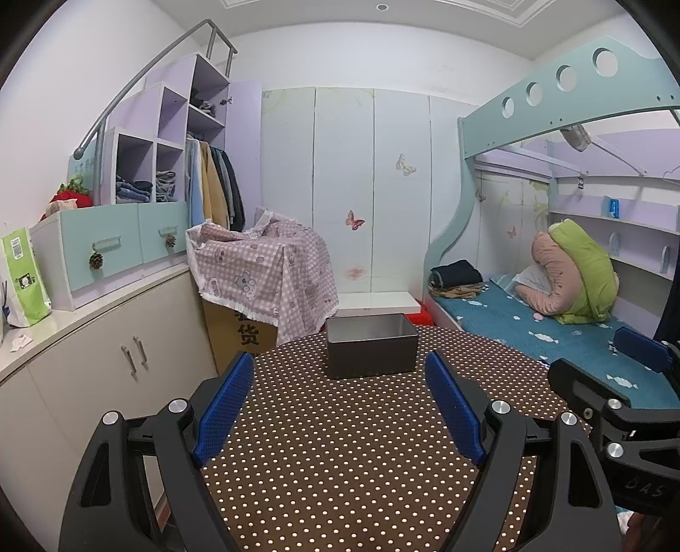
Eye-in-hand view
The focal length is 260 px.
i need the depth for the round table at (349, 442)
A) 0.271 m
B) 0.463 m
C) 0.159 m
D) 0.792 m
A) 0.271 m
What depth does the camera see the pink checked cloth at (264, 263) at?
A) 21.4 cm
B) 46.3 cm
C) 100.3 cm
C) 100.3 cm
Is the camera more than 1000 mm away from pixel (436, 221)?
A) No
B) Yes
B) Yes
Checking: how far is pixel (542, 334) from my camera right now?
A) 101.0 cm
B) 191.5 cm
A) 101.0 cm
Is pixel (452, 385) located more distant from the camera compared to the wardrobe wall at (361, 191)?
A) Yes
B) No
B) No
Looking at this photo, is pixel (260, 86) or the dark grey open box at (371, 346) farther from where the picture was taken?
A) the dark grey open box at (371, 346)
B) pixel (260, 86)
B) pixel (260, 86)
